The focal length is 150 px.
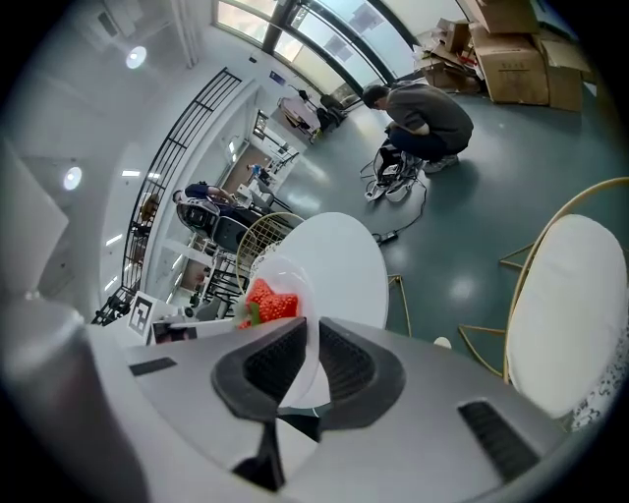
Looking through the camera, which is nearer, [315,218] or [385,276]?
[385,276]

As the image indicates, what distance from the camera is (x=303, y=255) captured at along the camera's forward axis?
420mm

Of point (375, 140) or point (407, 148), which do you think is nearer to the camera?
point (407, 148)

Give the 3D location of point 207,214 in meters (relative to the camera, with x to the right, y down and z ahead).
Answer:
(-0.919, -0.293, 1.108)

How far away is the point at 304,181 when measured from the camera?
108.67 inches

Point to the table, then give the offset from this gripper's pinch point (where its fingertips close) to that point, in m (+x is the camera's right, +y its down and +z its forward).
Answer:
[338, 264], offset (0.057, -0.020, 0.196)

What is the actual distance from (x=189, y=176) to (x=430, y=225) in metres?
4.846

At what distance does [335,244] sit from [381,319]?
0.620 feet

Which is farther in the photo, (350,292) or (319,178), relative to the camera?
(319,178)

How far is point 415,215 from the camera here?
2.803 feet

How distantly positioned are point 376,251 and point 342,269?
77 millimetres

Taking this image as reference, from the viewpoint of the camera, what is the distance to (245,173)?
5.459 metres

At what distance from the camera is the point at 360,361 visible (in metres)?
0.063

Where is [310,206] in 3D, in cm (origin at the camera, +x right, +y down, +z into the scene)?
(-6.2, -59.5, 206.4)

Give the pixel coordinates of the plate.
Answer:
[287,272]

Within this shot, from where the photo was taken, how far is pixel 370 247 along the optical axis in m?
0.258

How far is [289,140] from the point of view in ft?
13.876

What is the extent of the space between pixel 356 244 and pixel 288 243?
0.978ft

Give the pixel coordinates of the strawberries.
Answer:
(269, 301)

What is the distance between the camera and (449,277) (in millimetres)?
581
